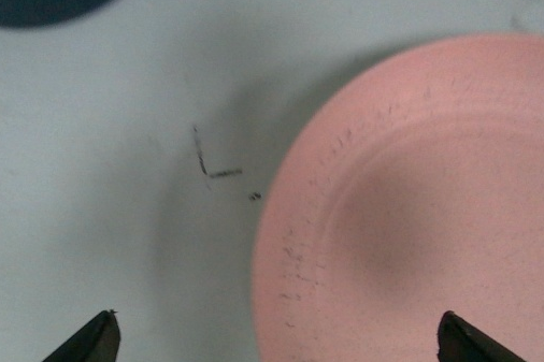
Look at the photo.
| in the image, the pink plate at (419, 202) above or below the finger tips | Above |
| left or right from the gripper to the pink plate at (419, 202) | Right |
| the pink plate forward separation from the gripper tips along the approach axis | 4.2 inches |
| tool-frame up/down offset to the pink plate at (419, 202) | Down by 1.0 inches |
